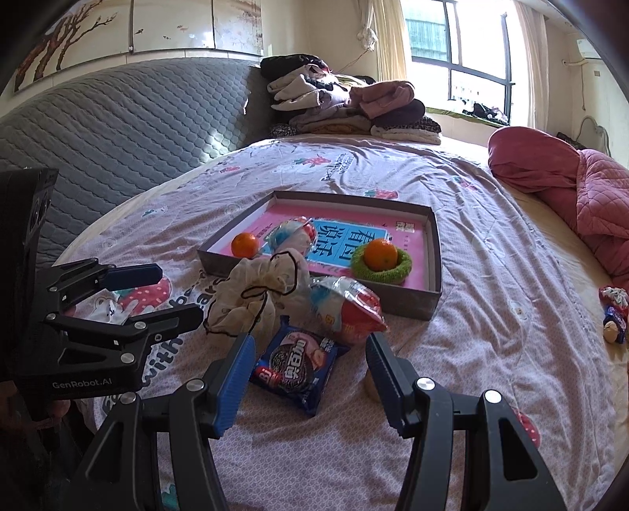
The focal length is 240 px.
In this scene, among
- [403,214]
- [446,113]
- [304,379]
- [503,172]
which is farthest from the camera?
[446,113]

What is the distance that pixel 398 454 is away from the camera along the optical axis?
131 millimetres

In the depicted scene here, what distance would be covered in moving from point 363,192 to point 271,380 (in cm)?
44.7

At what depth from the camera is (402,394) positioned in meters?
0.074

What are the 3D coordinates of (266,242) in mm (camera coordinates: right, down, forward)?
(-70, -50, 363)

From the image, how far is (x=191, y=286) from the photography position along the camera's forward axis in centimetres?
29.0

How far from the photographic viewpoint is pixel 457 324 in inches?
8.33

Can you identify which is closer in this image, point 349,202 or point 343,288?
point 343,288

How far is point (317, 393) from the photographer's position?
16.8 centimetres

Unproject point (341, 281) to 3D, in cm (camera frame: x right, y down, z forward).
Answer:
(2.5, 0.5, 20.2)

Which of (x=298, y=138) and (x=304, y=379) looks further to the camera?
(x=298, y=138)

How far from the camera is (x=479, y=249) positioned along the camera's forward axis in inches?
12.07

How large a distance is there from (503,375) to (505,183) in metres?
0.759

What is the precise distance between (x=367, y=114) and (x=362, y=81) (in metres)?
0.881

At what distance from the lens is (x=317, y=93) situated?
107.5 cm

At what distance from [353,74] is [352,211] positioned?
8.647ft

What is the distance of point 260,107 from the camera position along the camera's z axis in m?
1.169

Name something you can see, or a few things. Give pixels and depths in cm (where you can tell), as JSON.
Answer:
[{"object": "grey headboard", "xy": [117, 129]}, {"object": "blue cookie packet", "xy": [295, 363], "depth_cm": 18.1}, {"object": "cream scrunchie", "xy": [256, 293], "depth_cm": 22.3}, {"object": "wrapped snack", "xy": [345, 305], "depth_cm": 18.5}]
